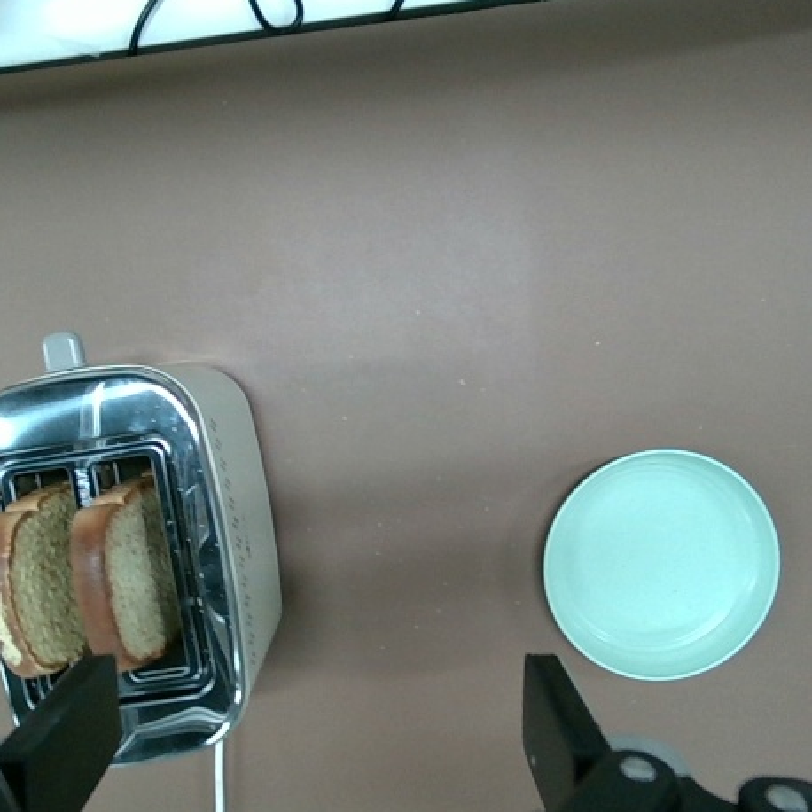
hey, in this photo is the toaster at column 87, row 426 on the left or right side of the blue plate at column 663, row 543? left
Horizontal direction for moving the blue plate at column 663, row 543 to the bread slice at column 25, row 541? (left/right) left
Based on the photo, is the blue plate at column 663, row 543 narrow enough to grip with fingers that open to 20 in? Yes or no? yes
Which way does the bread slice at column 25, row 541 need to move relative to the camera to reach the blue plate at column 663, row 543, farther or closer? farther
